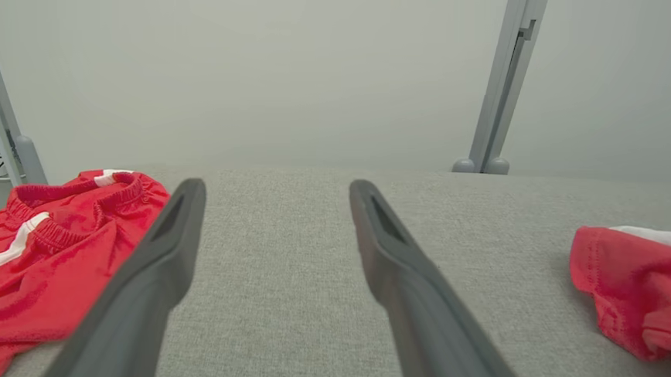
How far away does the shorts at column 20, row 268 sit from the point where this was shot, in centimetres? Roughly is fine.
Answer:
Around 26 cm.
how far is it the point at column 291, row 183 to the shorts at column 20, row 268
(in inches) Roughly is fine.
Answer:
Around 10 in.
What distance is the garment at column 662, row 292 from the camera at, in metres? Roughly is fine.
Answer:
Around 0.24 m.
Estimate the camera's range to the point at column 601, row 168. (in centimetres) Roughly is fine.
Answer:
Around 78 cm.
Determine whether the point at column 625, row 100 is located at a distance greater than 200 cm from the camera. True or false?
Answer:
False.
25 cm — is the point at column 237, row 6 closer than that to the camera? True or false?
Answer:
False.
